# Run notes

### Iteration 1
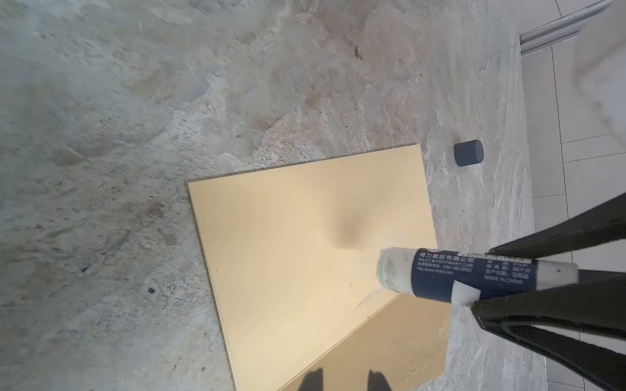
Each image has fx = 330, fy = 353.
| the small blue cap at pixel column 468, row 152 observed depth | 35.0 centimetres |
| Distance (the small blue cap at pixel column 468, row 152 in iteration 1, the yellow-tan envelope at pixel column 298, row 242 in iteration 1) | 25.0 centimetres |

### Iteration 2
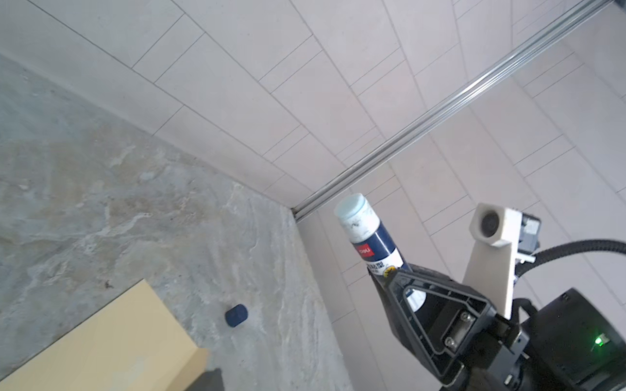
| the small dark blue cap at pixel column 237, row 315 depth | 51.0 centimetres |
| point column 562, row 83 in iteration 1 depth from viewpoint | 62.1 centimetres |
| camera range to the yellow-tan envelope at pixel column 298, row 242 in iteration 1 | 19.7 centimetres |

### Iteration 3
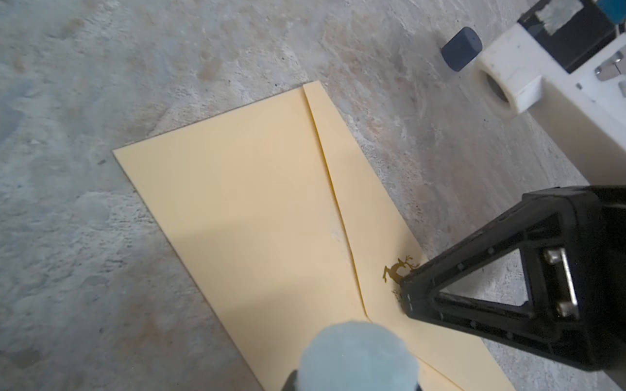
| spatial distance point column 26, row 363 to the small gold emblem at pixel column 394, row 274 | 14.1 centimetres |
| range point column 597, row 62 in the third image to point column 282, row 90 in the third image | 14.3 centimetres |
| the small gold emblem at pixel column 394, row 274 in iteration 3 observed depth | 16.8 centimetres |
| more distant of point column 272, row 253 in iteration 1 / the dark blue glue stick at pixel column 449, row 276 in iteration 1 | Point column 272, row 253 in iteration 1 |
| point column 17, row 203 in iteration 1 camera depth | 12.0 centimetres |
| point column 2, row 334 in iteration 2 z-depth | 30.3 centimetres |
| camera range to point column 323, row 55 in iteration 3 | 20.7 centimetres |
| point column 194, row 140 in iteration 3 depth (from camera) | 14.6 centimetres |
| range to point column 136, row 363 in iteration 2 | 37.7 centimetres |
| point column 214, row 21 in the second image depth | 53.2 centimetres |
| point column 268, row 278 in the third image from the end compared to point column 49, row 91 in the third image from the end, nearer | Point column 49, row 91 in the third image from the end |
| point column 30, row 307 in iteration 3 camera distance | 10.4 centimetres |
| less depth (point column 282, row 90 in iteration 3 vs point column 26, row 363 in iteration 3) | Point column 26, row 363 in iteration 3 |
